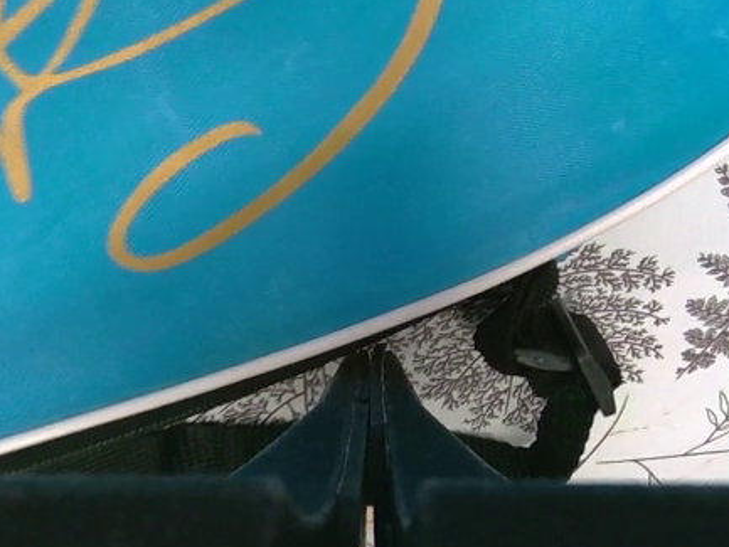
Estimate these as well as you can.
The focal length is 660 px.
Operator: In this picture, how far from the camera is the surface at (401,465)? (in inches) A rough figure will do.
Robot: It's 3 inches away.
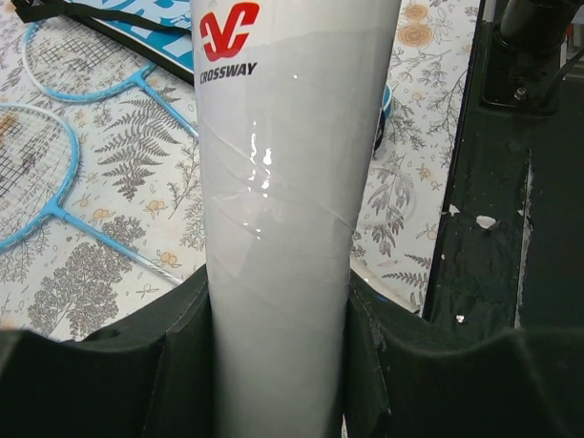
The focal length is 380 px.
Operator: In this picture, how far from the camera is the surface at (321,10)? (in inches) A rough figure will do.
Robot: It's 3 inches away.
